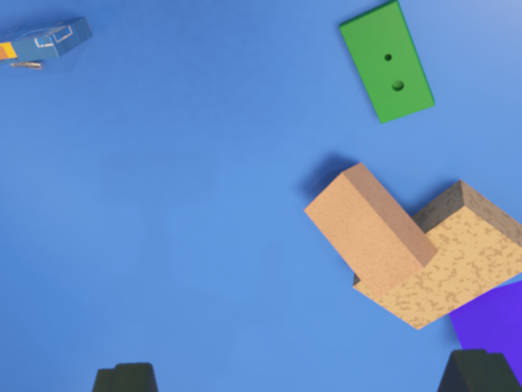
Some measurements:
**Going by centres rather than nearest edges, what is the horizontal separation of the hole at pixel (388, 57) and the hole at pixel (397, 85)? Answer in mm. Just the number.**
18

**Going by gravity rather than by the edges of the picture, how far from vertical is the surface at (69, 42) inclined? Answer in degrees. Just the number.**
0

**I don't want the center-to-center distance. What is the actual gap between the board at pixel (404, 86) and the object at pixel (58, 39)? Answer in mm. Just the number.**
165

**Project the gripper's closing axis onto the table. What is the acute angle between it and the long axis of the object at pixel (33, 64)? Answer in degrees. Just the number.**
3

